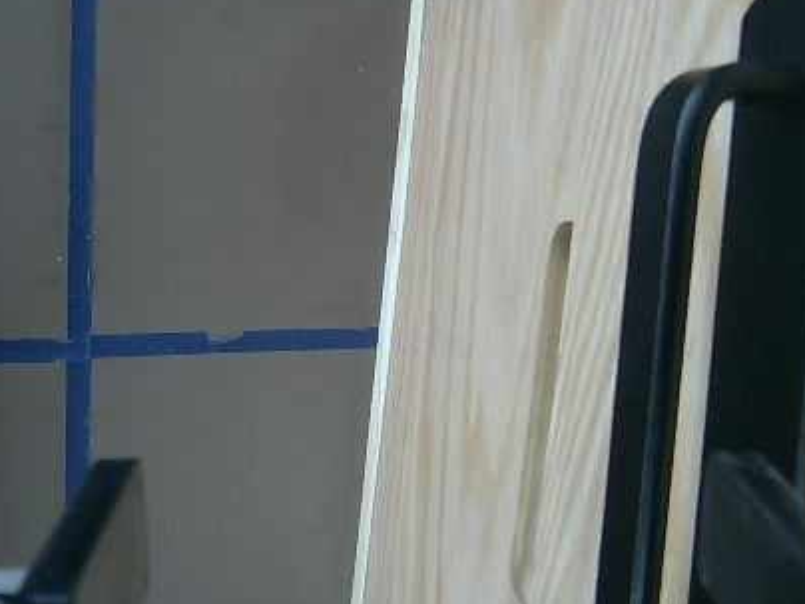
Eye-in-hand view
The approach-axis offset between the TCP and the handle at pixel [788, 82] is 49 mm.
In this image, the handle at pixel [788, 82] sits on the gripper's right.
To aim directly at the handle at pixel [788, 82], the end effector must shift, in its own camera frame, up.
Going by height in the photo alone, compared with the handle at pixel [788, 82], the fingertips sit lower.
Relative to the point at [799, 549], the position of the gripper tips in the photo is higher.
